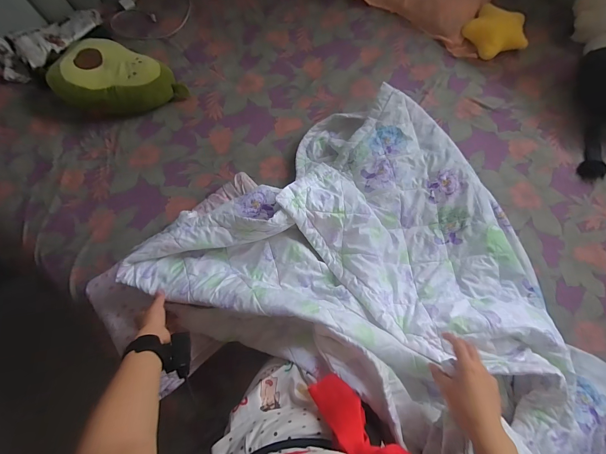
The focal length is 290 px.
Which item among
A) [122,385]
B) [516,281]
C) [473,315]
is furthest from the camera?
[516,281]

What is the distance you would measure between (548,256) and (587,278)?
0.329 feet

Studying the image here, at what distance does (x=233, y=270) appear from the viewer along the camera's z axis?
68.7cm

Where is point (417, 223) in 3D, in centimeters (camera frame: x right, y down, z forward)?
(30.4, -1.1, 76.9)

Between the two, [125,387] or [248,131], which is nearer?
[125,387]

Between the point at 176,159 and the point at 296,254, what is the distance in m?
0.495

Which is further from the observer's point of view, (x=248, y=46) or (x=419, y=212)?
(x=248, y=46)

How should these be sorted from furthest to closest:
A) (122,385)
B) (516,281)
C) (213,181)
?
1. (213,181)
2. (516,281)
3. (122,385)

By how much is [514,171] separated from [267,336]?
0.853 metres

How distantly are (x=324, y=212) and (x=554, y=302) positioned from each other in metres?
0.642

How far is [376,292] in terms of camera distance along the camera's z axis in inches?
24.94

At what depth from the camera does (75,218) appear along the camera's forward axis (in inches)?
32.59

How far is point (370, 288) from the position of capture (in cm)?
63.8

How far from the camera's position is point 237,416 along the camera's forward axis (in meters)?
0.483

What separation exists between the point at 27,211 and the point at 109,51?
1.707 ft

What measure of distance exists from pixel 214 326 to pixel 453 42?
3.921 feet

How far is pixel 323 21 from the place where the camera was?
1048 mm

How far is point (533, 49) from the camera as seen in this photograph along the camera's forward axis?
39.10 inches

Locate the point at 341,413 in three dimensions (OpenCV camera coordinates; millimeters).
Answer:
(54, 256, 411)

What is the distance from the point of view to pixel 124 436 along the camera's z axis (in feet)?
1.111

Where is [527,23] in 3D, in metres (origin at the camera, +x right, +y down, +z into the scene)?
(0.807, -0.731, 1.006)

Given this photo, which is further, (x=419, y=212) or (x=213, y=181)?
(x=213, y=181)

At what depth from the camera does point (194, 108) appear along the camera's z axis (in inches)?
37.08
